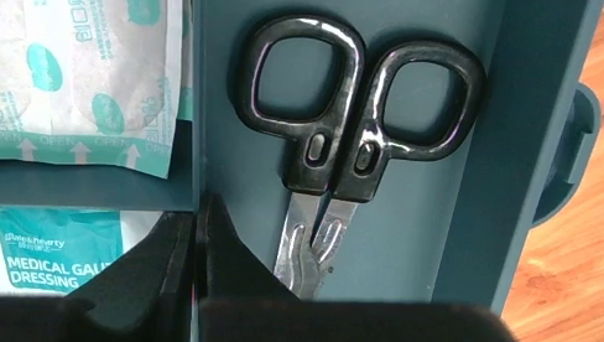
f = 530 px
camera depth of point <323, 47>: 5.2 inches
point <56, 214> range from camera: 5.2 inches
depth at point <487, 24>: 5.3 inches
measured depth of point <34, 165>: 5.0 inches
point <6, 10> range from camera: 4.2 inches
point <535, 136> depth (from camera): 5.0 inches
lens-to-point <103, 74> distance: 4.7 inches
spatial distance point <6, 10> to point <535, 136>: 4.8 inches
